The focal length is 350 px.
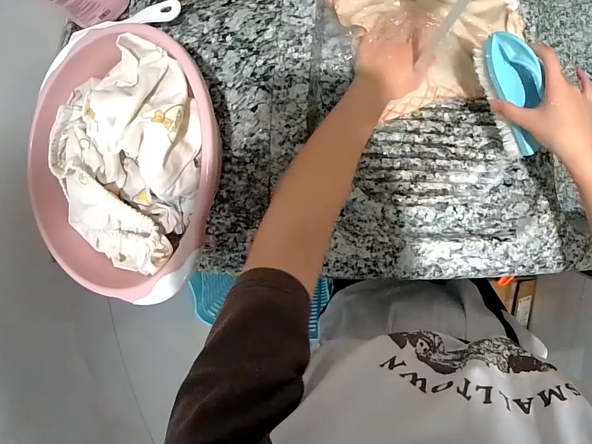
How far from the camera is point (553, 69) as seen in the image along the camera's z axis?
0.795ft

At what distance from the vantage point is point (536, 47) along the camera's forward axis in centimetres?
25.5

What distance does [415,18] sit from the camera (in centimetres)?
38.9

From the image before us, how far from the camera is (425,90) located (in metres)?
0.40

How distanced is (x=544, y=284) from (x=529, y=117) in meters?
1.04

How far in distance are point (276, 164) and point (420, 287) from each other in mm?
258

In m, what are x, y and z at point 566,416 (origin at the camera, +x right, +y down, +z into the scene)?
(0.169, 0.140, 0.157)

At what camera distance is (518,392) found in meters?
0.20

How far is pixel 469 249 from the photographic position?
0.36 meters

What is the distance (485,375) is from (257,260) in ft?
0.64

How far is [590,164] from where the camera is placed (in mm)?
232

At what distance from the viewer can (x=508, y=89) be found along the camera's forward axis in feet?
0.97

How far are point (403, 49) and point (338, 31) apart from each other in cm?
9.8

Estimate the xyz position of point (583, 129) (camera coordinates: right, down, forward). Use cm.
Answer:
(25.9, -8.5, 23.4)

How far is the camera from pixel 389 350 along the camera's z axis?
0.25m

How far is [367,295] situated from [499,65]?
1.119 ft

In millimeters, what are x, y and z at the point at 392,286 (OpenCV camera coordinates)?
(133, 92, 479)
